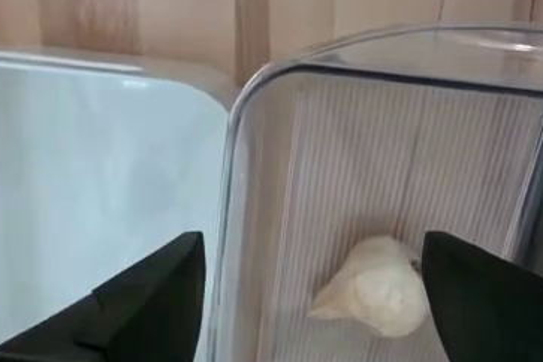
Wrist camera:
### How far apart are the jaw tips and the white garlic bulb at <376, 295>?
5.0 inches

